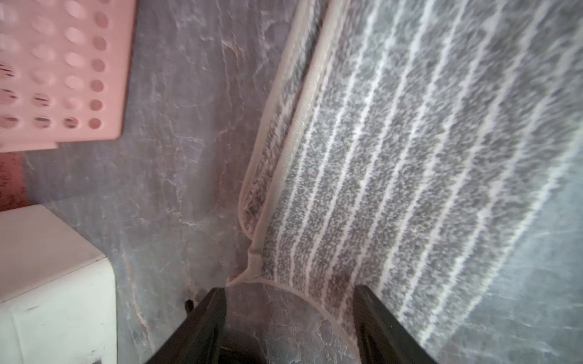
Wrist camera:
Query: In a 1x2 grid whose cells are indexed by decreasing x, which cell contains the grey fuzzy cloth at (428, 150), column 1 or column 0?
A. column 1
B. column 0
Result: B.
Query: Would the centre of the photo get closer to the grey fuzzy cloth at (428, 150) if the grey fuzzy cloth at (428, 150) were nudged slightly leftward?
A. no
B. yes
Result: B.
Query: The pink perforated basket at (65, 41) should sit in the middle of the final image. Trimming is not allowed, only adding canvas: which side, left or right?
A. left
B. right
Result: A.
